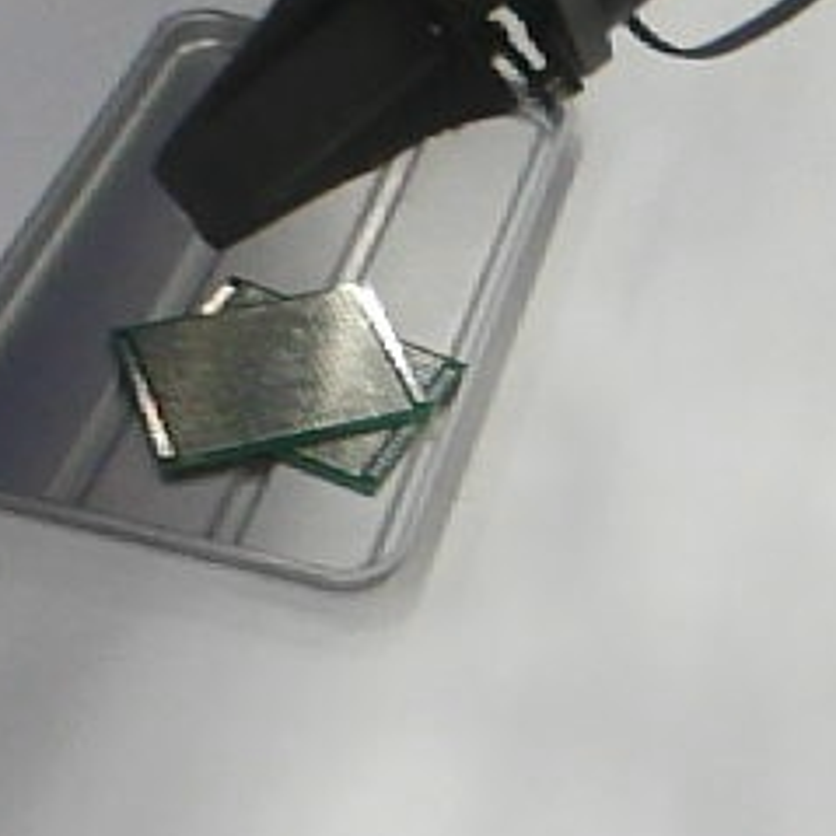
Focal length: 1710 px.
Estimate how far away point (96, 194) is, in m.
0.548
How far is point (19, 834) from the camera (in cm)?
40.3
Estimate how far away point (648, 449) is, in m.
0.496
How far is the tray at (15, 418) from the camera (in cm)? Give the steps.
Physical span ≈ 15.2 cm
Edges: (19, 232), (493, 380)
Apparent span = √((493 − 19)² + (380 − 232)²) = 497 px
Distance = focal length × physical span / apparent span = 1710 × 15.2 / 497 = 52.3 cm
